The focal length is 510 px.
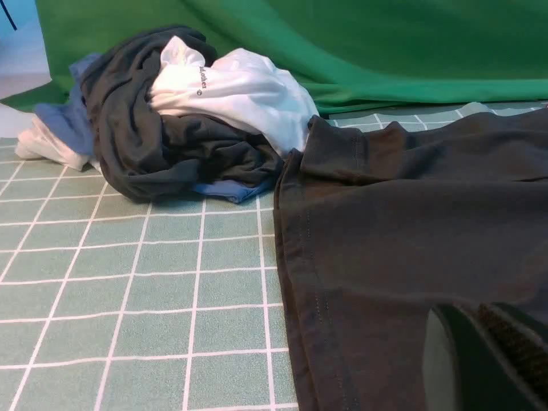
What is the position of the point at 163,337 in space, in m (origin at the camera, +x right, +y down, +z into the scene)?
(-0.070, 0.083, 0.324)

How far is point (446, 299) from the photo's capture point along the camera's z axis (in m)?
0.345

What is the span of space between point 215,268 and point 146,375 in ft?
0.334

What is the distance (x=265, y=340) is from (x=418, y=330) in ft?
0.314

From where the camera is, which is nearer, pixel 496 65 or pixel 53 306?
pixel 53 306

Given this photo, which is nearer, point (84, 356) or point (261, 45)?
point (84, 356)

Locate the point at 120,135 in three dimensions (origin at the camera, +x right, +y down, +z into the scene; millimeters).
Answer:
(-129, -59, 434)

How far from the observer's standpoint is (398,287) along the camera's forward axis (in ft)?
1.180

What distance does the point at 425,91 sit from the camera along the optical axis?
63.1cm

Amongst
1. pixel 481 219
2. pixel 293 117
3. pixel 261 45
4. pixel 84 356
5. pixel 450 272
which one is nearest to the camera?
pixel 84 356

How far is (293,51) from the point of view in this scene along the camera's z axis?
2.046 ft

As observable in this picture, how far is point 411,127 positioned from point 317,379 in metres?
0.365

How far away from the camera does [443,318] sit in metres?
0.106

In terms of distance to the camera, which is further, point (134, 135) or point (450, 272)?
point (134, 135)

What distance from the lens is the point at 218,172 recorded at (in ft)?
1.508

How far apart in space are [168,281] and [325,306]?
11.3 cm

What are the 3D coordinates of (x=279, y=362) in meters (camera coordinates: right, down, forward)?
(0.004, 0.094, 0.307)

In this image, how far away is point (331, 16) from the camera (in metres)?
0.612

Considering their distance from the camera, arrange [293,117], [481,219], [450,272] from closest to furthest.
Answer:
1. [450,272]
2. [481,219]
3. [293,117]

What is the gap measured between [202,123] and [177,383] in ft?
0.748

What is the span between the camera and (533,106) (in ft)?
2.057

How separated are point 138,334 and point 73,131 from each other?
26.5 cm

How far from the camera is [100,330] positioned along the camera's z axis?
330 millimetres
